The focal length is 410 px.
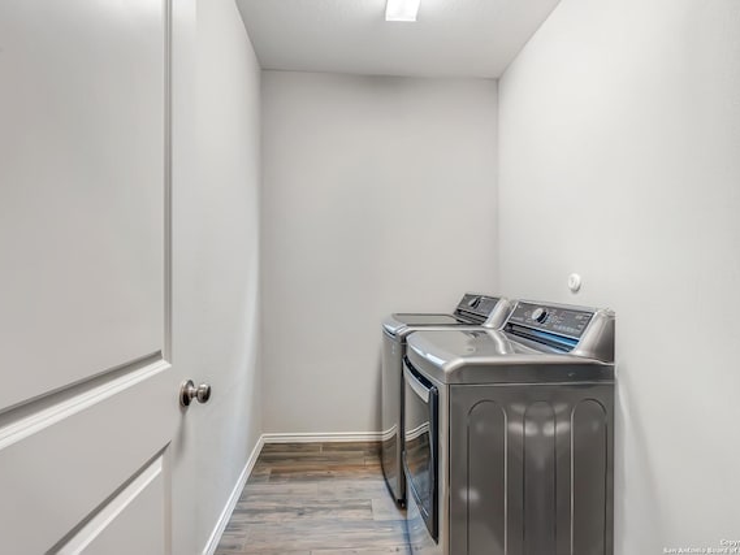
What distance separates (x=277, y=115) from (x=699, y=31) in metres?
2.20

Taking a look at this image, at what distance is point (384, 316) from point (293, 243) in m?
0.78

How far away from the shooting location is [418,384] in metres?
1.60

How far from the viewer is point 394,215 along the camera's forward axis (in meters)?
2.75

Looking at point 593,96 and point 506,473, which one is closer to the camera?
point 506,473

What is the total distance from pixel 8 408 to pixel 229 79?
1.88 metres

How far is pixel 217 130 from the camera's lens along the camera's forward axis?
1.76 meters

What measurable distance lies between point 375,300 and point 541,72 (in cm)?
161

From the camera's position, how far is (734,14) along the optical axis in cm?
103

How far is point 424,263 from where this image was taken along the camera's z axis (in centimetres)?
277

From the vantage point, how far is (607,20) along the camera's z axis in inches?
60.8

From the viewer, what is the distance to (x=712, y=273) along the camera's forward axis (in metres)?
1.08

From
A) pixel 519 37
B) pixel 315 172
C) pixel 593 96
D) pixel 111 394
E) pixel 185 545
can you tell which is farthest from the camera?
pixel 315 172

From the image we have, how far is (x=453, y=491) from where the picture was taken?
4.28 feet

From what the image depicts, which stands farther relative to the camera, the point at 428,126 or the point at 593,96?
the point at 428,126

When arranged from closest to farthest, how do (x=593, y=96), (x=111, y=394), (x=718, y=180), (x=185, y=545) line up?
(x=111, y=394), (x=185, y=545), (x=718, y=180), (x=593, y=96)

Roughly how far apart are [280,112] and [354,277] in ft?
3.94

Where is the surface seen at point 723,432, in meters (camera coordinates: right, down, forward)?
(0.89, 0.39, 1.05)

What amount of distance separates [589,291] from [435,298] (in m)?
1.22

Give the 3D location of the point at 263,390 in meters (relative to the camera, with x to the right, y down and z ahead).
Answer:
(-0.71, 0.75, 2.69)

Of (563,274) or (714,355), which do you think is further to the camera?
(563,274)

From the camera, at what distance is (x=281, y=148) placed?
8.83ft

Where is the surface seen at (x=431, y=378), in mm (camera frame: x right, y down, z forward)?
(216, 362, 1457)
